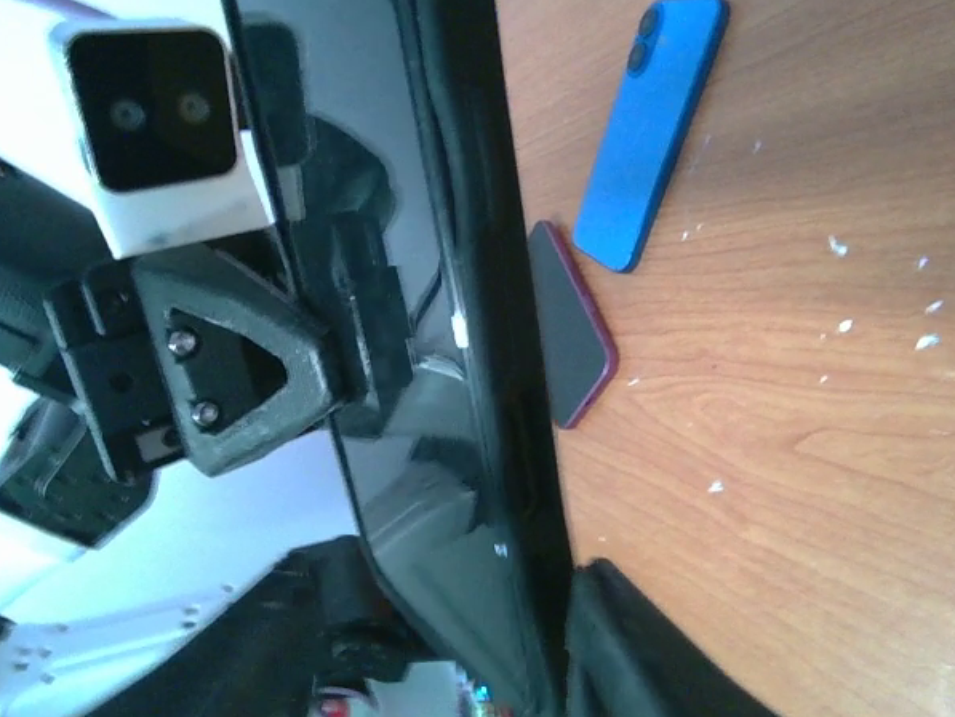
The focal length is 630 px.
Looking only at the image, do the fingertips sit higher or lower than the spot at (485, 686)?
higher
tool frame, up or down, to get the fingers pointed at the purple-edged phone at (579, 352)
down
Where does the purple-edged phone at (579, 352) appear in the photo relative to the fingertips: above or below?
above
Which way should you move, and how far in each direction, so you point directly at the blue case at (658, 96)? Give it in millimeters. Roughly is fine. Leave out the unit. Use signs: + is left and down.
(-113, -45)
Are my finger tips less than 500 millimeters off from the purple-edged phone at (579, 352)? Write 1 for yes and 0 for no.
1
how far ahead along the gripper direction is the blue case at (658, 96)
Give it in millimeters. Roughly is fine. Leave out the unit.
303
